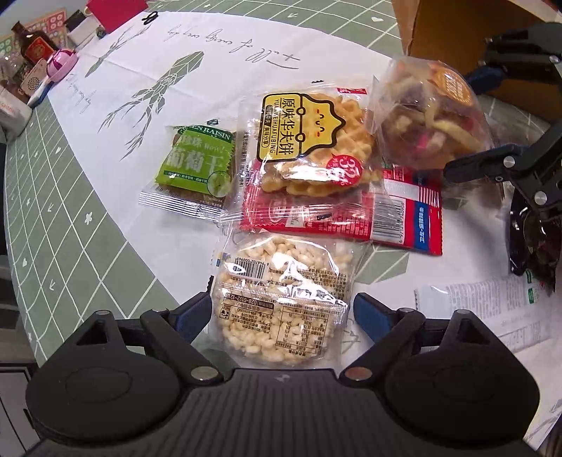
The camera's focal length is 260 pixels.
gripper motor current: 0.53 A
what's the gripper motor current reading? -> The gripper motor current is 0.53 A.
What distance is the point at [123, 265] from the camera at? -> 19.5 centimetres
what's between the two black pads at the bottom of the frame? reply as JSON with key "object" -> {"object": "clear packet with a round, pale puffed snack"}
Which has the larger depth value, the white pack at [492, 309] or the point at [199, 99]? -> the point at [199, 99]
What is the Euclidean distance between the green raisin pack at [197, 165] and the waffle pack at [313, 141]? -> 8.1 centimetres
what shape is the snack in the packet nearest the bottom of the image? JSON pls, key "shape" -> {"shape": "round"}
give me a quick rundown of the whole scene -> Several packaged snacks lie on a white sheet with drawings and handwriting, over a green tiled surface. Two black gripper pads are at the bottom, and another black gripper is at the right by a snack pack. Part of a cardboard box shows at the top right, and some bottles sit at the top left.
